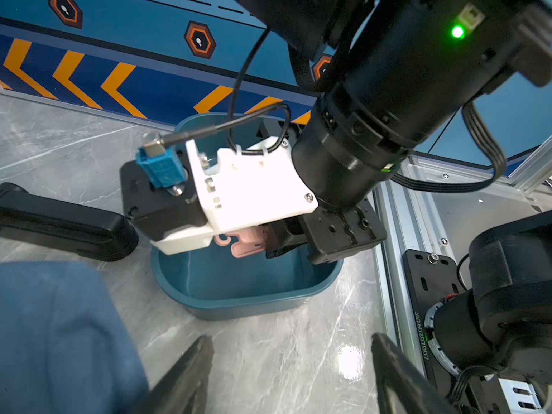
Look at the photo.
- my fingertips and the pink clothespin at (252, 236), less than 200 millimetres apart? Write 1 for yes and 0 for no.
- 1
